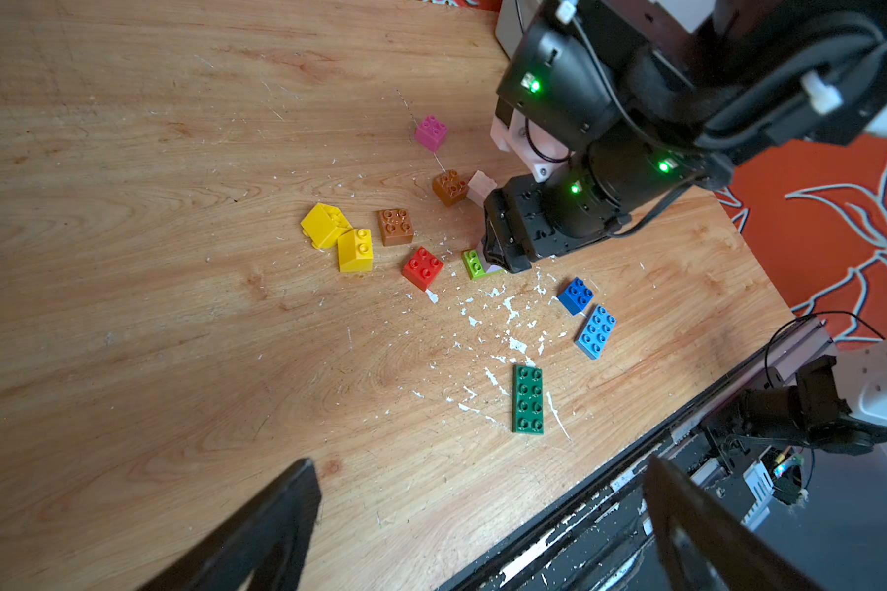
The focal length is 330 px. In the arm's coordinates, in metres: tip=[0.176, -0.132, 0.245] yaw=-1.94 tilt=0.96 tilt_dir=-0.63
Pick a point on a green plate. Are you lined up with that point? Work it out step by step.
Green plate: at (528, 400)
Where the gripper would land if it went straight down: (387, 460)
Error right in the image ≈ 0.138 m
Error up in the image ≈ 0.052 m
Image right, in the arm's axes = (cos(yaw), sin(yaw)) = (cos(-1.94), sin(-1.94)) = (-0.361, -0.933)
Image up, in the arm's axes = (-sin(yaw), cos(yaw)) = (0.933, -0.361)
Move = error right * image right + error up * image up = 0.138 * (-0.361, -0.933) + 0.052 * (0.933, -0.361) = (-0.001, -0.148) m
Goal = tip + move = (0.176, -0.132) + (-0.001, -0.148) = (0.175, -0.280) m
Distance to move = sqrt((-0.001)^2 + (-0.148)^2) = 0.148 m
Lined up (within 0.02 m)? 0.148 >= 0.02, so no
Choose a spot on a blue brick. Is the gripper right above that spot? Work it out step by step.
Blue brick: at (575, 295)
Where the gripper would land if it went straight down: (387, 460)
Error right in the image ≈ 0.208 m
Error up in the image ≈ 0.171 m
Image right, in the arm's axes = (cos(yaw), sin(yaw)) = (cos(-1.94), sin(-1.94)) = (-0.361, -0.933)
Image up, in the arm's axes = (-sin(yaw), cos(yaw)) = (0.933, -0.361)
Move = error right * image right + error up * image up = 0.208 * (-0.361, -0.933) + 0.171 * (0.933, -0.361) = (0.084, -0.256) m
Goal = tip + move = (0.176, -0.132) + (0.084, -0.256) = (0.260, -0.388) m
Distance to move = sqrt(0.084^2 + (-0.256)^2) = 0.269 m
Lined up (within 0.02 m)? 0.269 >= 0.02, so no
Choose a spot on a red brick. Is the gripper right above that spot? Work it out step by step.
Red brick: at (423, 266)
Where the gripper would land if it went straight down: (387, 460)
Error right in the image ≈ 0.016 m
Error up in the image ≈ 0.176 m
Image right, in the arm's axes = (cos(yaw), sin(yaw)) = (cos(-1.94), sin(-1.94)) = (-0.361, -0.933)
Image up, in the arm's axes = (-sin(yaw), cos(yaw)) = (0.933, -0.361)
Move = error right * image right + error up * image up = 0.016 * (-0.361, -0.933) + 0.176 * (0.933, -0.361) = (0.158, -0.078) m
Goal = tip + move = (0.176, -0.132) + (0.158, -0.078) = (0.334, -0.210) m
Distance to move = sqrt(0.158^2 + (-0.078)^2) = 0.176 m
Lined up (within 0.02 m)? 0.176 >= 0.02, so no
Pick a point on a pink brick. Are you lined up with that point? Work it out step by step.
Pink brick: at (431, 132)
Where the gripper would land if it went straight down: (387, 460)
Error right in the image ≈ 0.014 m
Error up in the image ≈ 0.358 m
Image right, in the arm's axes = (cos(yaw), sin(yaw)) = (cos(-1.94), sin(-1.94)) = (-0.361, -0.933)
Image up, in the arm's axes = (-sin(yaw), cos(yaw)) = (0.933, -0.361)
Move = error right * image right + error up * image up = 0.014 * (-0.361, -0.933) + 0.358 * (0.933, -0.361) = (0.329, -0.142) m
Goal = tip + move = (0.176, -0.132) + (0.329, -0.142) = (0.505, -0.274) m
Distance to move = sqrt(0.329^2 + (-0.142)^2) = 0.358 m
Lined up (within 0.02 m)? 0.358 >= 0.02, so no
